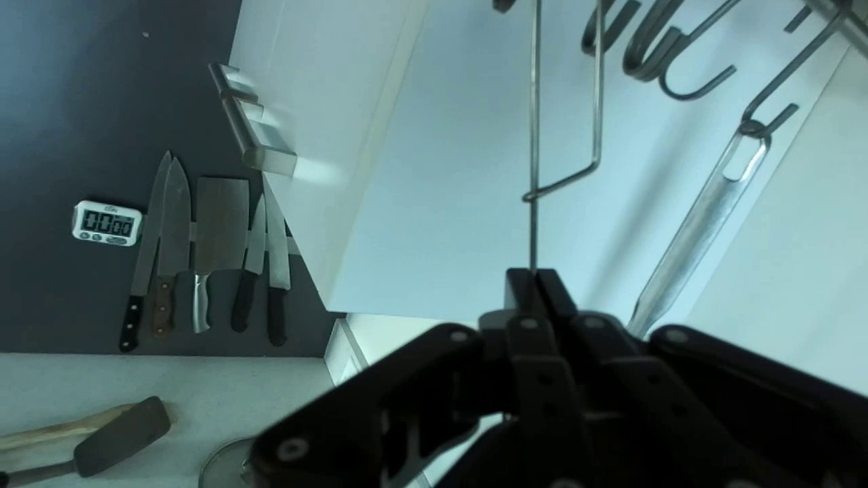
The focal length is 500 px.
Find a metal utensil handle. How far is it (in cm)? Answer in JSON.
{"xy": [721, 192], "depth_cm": 26.2}
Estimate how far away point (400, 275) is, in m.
0.276
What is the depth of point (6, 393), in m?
0.711
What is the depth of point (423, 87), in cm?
23.2
